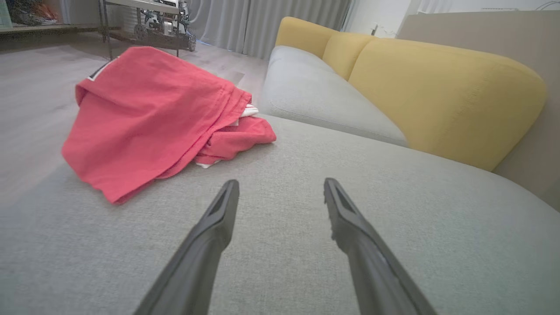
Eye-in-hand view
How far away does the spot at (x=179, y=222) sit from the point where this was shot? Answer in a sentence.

Relative to the camera, the spot at (x=179, y=222) sits at a depth of 218 millimeters.

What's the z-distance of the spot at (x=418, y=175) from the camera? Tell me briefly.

The spot at (x=418, y=175) sits 408 millimeters from the camera.

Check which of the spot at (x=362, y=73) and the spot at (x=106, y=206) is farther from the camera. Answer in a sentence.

For the spot at (x=362, y=73) versus the spot at (x=106, y=206), the deeper object is the spot at (x=362, y=73).

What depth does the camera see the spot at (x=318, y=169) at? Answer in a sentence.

The distance between the lens and the spot at (x=318, y=169) is 343 millimeters.

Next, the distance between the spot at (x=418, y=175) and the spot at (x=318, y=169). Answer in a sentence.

The distance separating the spot at (x=418, y=175) and the spot at (x=318, y=169) is roughly 218 millimeters.

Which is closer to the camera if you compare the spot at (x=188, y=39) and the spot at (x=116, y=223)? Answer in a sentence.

Depth-wise, of the spot at (x=188, y=39) and the spot at (x=116, y=223), the nearer is the spot at (x=116, y=223).

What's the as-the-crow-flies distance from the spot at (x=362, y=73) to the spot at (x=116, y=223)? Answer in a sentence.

As the crow flies, the spot at (x=362, y=73) to the spot at (x=116, y=223) is 1406 millimeters.

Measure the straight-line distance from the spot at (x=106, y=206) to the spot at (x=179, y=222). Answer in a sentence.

The vector from the spot at (x=106, y=206) to the spot at (x=179, y=222) has a length of 78 millimeters.

